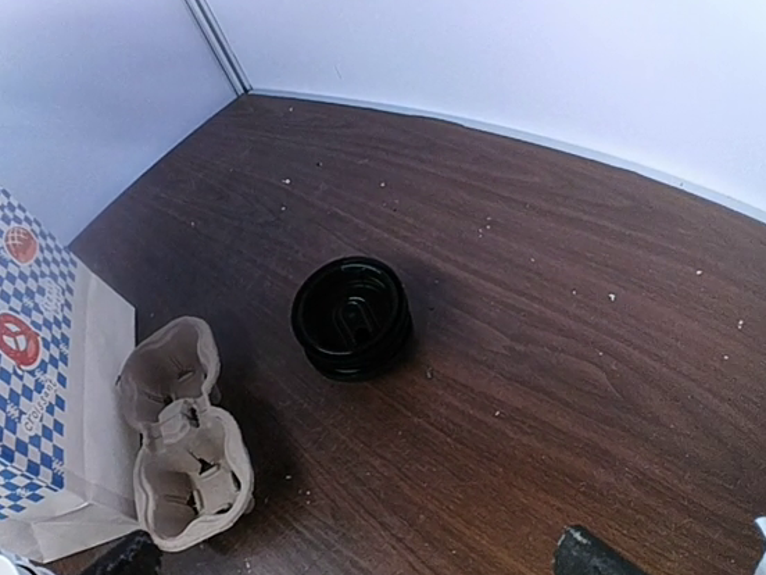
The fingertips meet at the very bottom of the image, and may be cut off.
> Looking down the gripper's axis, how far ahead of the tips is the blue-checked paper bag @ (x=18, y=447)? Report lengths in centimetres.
13.4
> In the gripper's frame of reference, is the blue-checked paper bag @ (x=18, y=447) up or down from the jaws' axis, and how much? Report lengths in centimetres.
down: 10.0
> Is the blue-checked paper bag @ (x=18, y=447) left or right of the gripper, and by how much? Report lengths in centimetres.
left: 22.7
